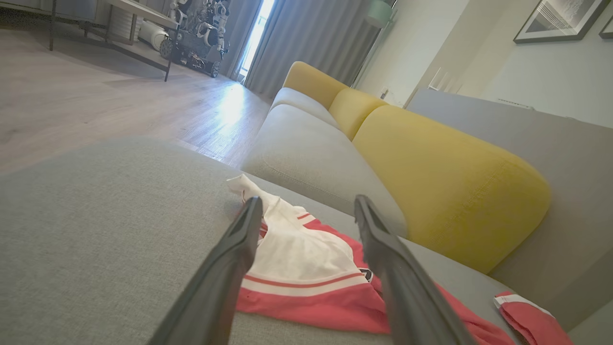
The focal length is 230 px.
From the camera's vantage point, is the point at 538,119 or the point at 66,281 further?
the point at 538,119

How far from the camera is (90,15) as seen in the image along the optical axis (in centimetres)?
184.4

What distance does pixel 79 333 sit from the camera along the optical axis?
15.4 centimetres

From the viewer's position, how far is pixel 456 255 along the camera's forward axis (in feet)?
2.43

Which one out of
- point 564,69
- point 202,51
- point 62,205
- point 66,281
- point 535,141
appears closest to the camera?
point 66,281

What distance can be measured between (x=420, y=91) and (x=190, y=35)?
8.722ft

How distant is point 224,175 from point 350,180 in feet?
1.49

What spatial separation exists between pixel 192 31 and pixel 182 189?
3.33 m

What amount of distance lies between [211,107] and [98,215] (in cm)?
189.1

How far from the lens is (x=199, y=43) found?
2.78 meters

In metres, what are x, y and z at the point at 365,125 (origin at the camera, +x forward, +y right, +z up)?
(1.615, 0.405, 0.401)

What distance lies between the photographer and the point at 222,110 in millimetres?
1988

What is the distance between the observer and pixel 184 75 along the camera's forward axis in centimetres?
236.7

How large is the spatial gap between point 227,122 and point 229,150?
510 mm

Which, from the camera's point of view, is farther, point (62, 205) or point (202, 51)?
point (202, 51)

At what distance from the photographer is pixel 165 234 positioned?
25.2 cm

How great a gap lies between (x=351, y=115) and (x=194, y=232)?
1.85 m

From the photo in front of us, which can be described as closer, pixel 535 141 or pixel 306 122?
pixel 535 141

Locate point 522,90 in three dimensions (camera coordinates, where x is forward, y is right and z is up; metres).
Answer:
(1.256, 1.208, 0.519)

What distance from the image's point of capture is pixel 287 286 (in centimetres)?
24.2

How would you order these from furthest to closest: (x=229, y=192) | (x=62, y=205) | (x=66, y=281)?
(x=229, y=192) > (x=62, y=205) > (x=66, y=281)

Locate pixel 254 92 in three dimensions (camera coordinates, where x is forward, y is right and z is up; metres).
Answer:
(3.403, -0.763, 1.322)

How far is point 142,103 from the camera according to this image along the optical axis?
4.533ft
